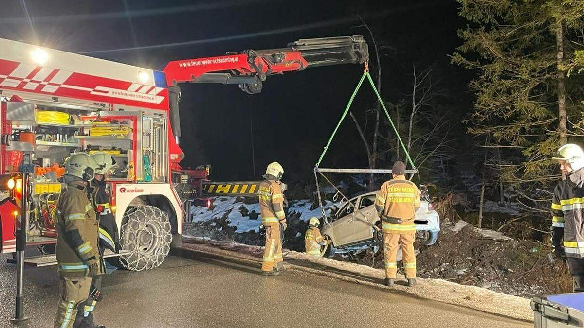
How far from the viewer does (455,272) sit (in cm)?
1395

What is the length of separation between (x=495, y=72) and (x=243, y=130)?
113 feet

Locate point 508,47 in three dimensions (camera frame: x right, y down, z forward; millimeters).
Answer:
(6069, -3270, 13203)

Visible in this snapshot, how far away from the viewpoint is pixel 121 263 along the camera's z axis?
7453 millimetres

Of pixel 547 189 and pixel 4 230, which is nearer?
pixel 4 230

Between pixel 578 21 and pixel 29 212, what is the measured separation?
12202 mm

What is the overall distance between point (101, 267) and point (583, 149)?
38.1 ft

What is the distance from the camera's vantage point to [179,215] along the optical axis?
8.25m

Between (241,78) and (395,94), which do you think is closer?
(241,78)

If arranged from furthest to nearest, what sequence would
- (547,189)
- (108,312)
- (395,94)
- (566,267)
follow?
1. (395,94)
2. (547,189)
3. (566,267)
4. (108,312)

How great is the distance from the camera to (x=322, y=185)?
25.5 meters

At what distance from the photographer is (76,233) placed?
4145 millimetres

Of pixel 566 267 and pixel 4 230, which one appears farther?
pixel 566 267

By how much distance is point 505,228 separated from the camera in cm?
1625

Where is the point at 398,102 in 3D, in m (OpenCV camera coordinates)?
(5.17, -2.98, 22.94)

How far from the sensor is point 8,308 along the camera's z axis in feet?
18.4

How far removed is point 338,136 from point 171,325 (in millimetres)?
25154

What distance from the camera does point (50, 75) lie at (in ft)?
22.9

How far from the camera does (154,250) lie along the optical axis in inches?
304

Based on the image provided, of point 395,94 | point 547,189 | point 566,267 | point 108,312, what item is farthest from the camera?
point 395,94

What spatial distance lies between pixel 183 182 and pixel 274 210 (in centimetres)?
216

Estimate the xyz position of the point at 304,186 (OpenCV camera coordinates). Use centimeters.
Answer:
(75, 133, 2736)

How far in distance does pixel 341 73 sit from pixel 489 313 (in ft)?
83.1
